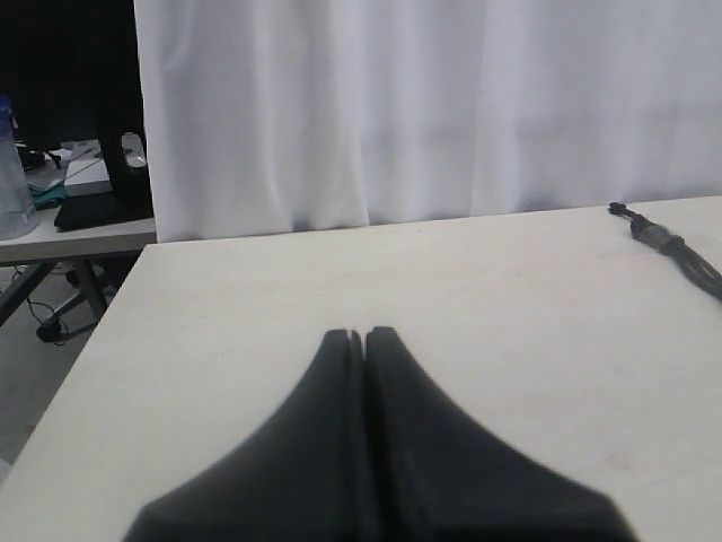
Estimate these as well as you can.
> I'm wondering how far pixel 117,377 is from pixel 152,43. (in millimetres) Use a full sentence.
The straight-line distance between pixel 152,43 and pixel 117,377 is 349 millimetres.
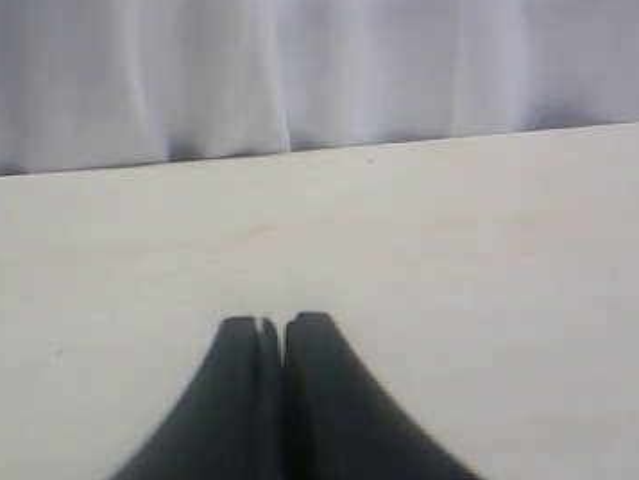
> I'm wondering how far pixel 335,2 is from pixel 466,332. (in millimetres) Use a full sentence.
The straight-line distance between pixel 466,332 and pixel 335,2 is 285 millimetres.
